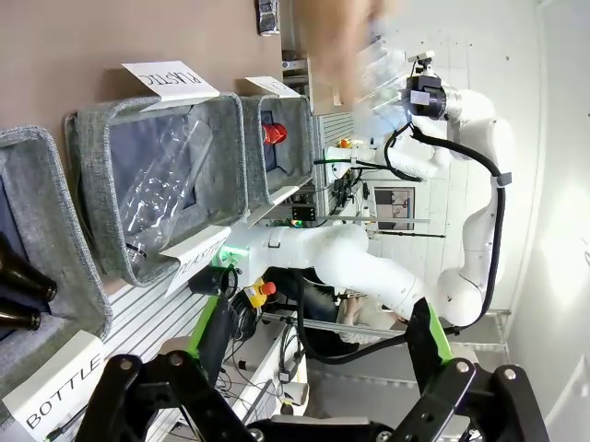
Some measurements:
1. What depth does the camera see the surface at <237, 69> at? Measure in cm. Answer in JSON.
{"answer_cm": 68.9}
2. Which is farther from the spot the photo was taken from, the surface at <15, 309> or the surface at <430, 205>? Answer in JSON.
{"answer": "surface at <430, 205>"}
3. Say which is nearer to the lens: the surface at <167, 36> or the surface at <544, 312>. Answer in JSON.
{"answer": "surface at <167, 36>"}
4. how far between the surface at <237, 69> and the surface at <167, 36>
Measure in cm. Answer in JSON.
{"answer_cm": 23.5}
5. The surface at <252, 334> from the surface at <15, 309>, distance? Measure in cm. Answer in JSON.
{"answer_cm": 93.0}
